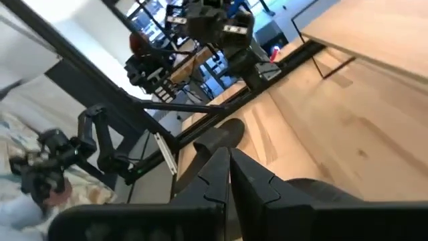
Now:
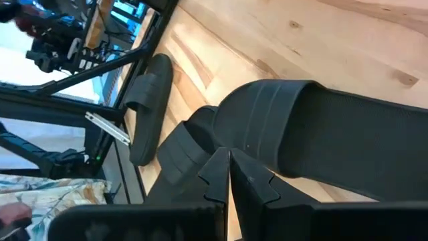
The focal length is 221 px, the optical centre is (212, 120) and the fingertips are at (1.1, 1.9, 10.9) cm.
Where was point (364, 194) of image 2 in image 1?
out of view
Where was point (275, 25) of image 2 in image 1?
[347, 146]
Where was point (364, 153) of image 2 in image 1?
out of view
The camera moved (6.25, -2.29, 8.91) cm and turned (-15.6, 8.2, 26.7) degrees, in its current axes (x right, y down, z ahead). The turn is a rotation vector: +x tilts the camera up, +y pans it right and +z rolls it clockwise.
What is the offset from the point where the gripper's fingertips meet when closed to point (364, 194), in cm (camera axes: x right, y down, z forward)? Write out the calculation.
Same point in image 1: out of view, so can't triangulate
Estimated depth: about 18.3 cm
Right of the camera: about 12.8 cm
Down from the camera: about 6.2 cm
Offset = (right, down, depth) - fingertips = (12.8, 6.2, 18.3) - (1.1, 1.9, 10.9) = (11.7, 4.3, 7.4) cm
Is that point where the fingertips would close? no
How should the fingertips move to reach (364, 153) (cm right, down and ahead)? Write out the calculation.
Same point in image 1: out of view, so can't triangulate
Estimated depth: about 18.4 cm
Right of the camera: about 12.8 cm
Down from the camera: about 2.8 cm
Offset = (right, down, depth) - fingertips = (12.8, 2.8, 18.4) - (1.1, 1.9, 10.9) = (11.7, 0.9, 7.5) cm
Is that point where the fingertips would close? no
